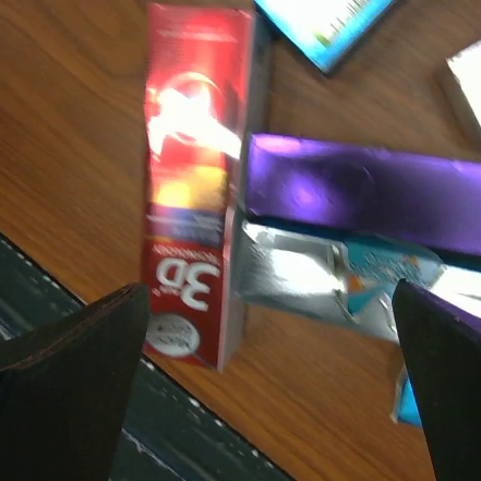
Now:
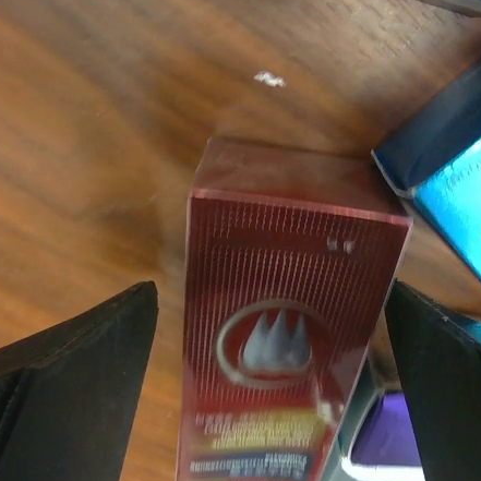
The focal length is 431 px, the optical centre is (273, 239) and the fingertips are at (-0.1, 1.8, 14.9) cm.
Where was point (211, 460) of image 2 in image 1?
[161, 215]
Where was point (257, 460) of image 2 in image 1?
[190, 219]
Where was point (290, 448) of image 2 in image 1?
[209, 211]
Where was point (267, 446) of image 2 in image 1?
[196, 205]
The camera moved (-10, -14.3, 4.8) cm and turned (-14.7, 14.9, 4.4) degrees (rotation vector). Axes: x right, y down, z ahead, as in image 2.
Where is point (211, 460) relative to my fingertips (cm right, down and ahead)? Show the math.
In image 1: (161, 215)
Lens distortion: small
Corrected for the turn = (161, 215) rotated by (14.7, -14.9, -4.4) degrees = (13, 105)
Shift in y = 105 − 460 = -355 px
Pixels from centre = 105 − 239 = -134 px
Depth = (focal length × move down − pixels from centre × move ahead) ÷ shift = (431 × (-14.3) − (-134) × 4.8) ÷ (-355) = (-6163.3 − (-643.2)) ÷ (-355) = -5520.1 ÷ (-355) = 15.5 cm
Right of the camera ≈ -2.3 cm
Down from the camera ≈ 8.1 cm
From the fingertips = (right, down, depth) − fingertips = (-2.3, 8.1, 15.5) − (-0.1, 1.8, 14.9) = (-2.2, 6.3, 0.6) cm
Would closing now pinch that exact spot? no
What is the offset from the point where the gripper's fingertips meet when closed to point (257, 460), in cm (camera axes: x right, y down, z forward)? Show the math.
In image 1: (190, 219)
Lens distortion: small
Corrected for the turn = (190, 219) rotated by (14.7, -14.9, -4.4) degrees = (51, 109)
Shift in y = 109 − 460 = -351 px
Pixels from centre = 109 − 239 = -130 px
Depth = (focal length × move down − pixels from centre × move ahead) ÷ shift = (431 × (-14.3) − (-130) × 4.8) ÷ (-351) = (-6163.3 − (-624)) ÷ (-351) = -5539.3 ÷ (-351) = 15.8 cm
Right of the camera = (x − centre x) × depth ÷ focal length = (257 − 273) × 15.8 ÷ 431 = -0.6 cm
Down from the camera = (y − centre y) × depth ÷ focal length = (460 − 239) × 15.8 ÷ 431 = 8.1 cm
From the fingertips = (right, down, depth) − fingertips = (-0.6, 8.1, 15.8) − (-0.1, 1.8, 14.9) = (-0.5, 6.3, 0.9) cm
Would closing now pinch that exact spot? no
